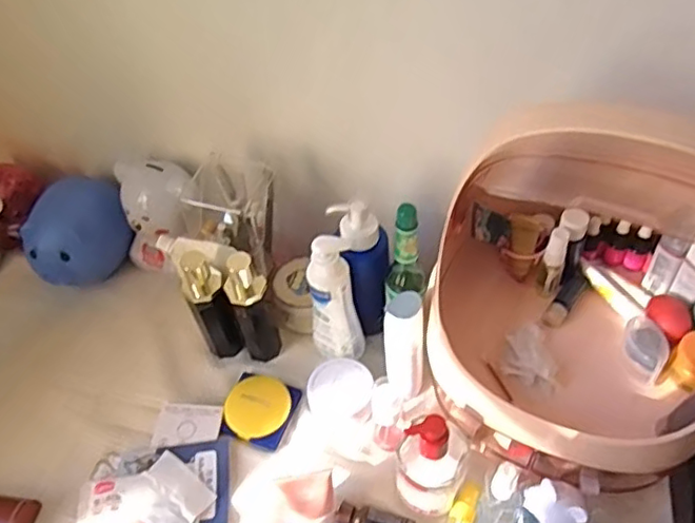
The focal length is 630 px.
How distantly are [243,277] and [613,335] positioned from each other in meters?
0.40

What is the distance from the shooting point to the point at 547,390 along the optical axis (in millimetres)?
619

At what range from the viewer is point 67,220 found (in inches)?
33.48

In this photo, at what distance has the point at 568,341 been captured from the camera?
25.48 inches

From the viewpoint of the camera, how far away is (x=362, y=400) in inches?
29.09

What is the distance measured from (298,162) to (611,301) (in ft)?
1.36

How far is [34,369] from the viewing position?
0.84 metres

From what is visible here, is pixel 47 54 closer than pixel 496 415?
No

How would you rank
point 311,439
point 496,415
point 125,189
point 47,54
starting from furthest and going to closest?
point 47,54
point 125,189
point 311,439
point 496,415

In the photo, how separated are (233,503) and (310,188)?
1.302ft

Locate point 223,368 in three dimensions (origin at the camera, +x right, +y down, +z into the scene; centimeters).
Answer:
(-15.9, 13.7, 80.9)

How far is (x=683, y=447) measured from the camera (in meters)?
0.57

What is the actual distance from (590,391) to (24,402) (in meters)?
0.68

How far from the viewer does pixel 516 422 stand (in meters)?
0.60

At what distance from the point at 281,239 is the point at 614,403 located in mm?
465

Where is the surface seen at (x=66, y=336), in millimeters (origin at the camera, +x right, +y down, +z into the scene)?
(-386, 103, 866)

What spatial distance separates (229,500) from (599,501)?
0.40 meters

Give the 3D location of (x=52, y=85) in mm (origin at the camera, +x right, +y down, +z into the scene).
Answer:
(-639, -379, 1363)

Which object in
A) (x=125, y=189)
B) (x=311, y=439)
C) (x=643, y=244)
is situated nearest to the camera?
(x=643, y=244)

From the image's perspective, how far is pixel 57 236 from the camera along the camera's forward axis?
85.0cm

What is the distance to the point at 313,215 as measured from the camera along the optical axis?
848 mm

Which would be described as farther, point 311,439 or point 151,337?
point 151,337

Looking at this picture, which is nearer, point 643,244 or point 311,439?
point 643,244
